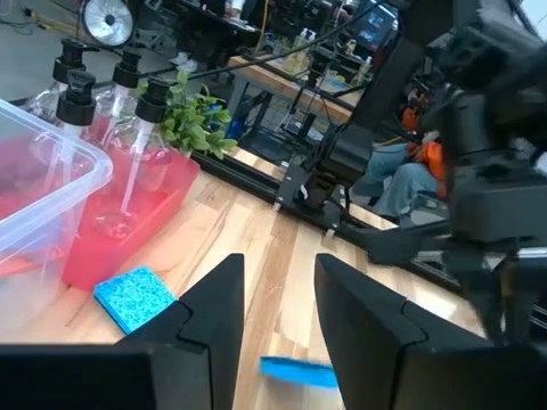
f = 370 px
Nudging the blue sponge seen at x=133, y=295 so it sits nearer the image's vertical centre line means moving it which way, left or right?
Answer:
Right.
From the camera's point of view, which way should the gripper move to reach the blue sponge, right or left?
Answer:
Left.
